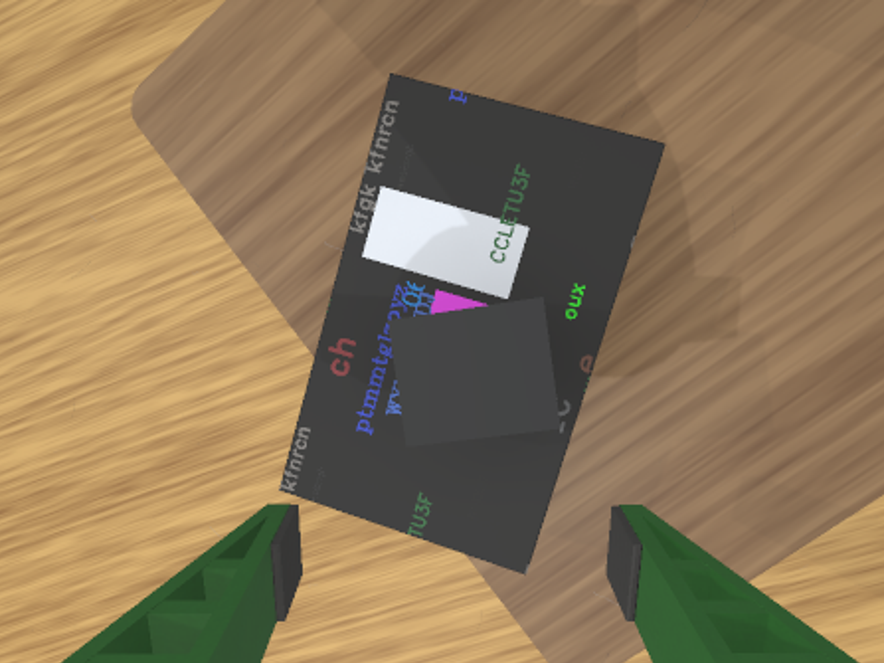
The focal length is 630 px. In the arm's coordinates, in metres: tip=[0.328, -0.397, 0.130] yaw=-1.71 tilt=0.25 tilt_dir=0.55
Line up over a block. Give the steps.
Block: at (475, 373)
Where the gripper would land: (491, 452)
Gap right in the image ~ -0.001 m
Gap up in the image ~ 0.033 m
Image right, in the arm's axes = (cos(yaw), sin(yaw)) = (cos(-1.71), sin(-1.71)) = (-0.139, -0.990)
Image up, in the arm's axes = (-sin(yaw), cos(yaw)) = (0.990, -0.139)
Move = gap right * image right + gap up * image up = -0.001 * (-0.139, -0.990) + 0.033 * (0.990, -0.139) = (0.033, -0.004) m
New position = tip + move = (0.328, -0.397) + (0.033, -0.004) = (0.361, -0.401) m
Distance to move = sqrt(0.033**2 + (-0.004)**2) = 0.033 m
Lined up already (within 0.02 m)? 0.033 >= 0.02, so no
